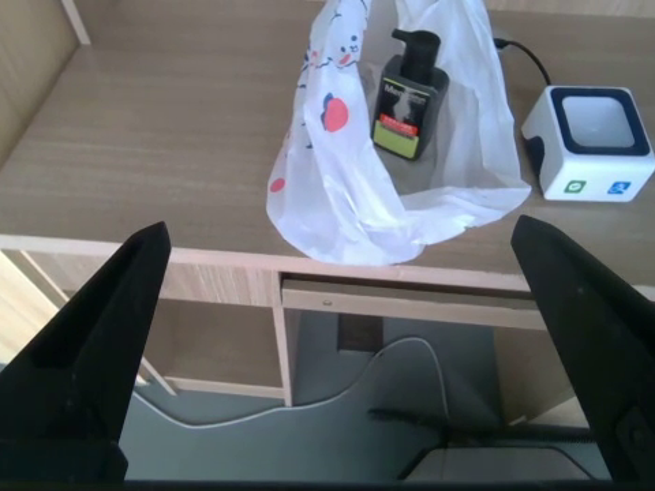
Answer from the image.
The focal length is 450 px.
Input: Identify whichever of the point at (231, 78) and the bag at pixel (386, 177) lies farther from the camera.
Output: The point at (231, 78).
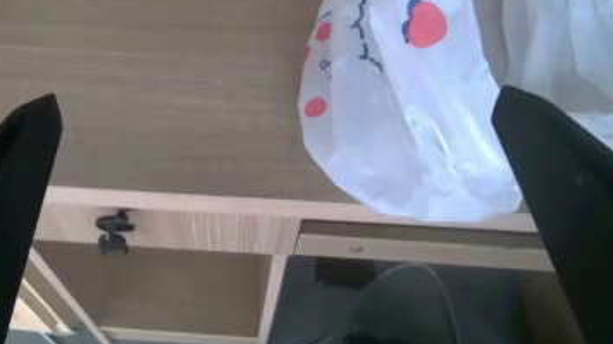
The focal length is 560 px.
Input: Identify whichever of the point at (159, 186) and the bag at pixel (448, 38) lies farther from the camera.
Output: The point at (159, 186).
